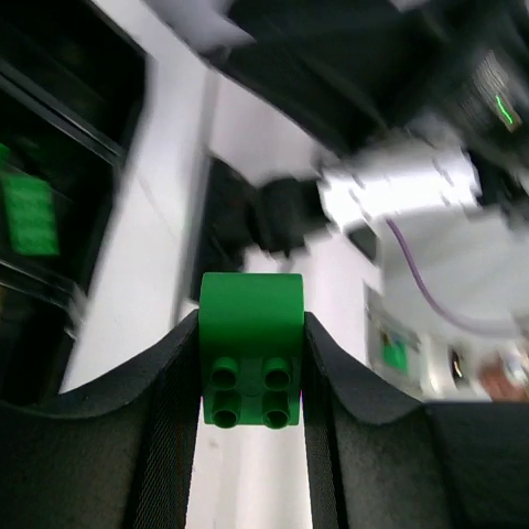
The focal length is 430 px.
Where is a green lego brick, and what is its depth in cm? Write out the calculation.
Position in the image: (252, 313)
Edges: (249, 424), (252, 274)
Size in pixels = √((252 - 249)² + (424 - 274)²) = 150 px
Actual size ≈ 4.8 cm
Depth = focal length · actual size / size in pixels = 430 · 4.8 / 150 = 13.8 cm
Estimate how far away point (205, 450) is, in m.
0.46
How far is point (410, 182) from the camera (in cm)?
45.8
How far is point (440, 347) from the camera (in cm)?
105.3
